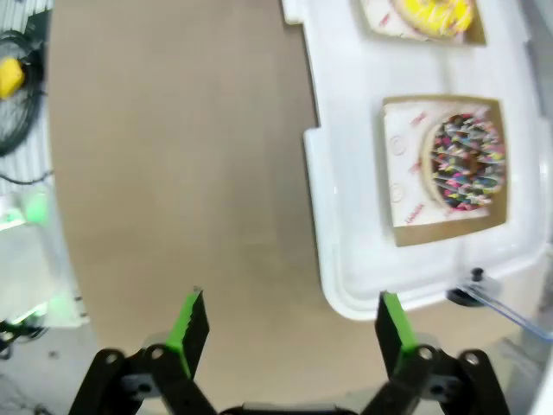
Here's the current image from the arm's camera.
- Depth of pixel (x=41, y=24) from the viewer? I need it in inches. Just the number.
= 13.2
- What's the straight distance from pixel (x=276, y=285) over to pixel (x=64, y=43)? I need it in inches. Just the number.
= 13.4
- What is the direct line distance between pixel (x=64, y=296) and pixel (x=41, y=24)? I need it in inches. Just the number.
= 18.0
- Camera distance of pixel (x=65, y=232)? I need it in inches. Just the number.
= 10.7
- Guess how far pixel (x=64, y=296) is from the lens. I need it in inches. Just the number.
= 16.2
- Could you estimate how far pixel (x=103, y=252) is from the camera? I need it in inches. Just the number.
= 10.9
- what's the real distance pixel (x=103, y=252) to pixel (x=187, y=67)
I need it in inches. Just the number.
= 7.7
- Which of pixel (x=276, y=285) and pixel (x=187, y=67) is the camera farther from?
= pixel (x=276, y=285)
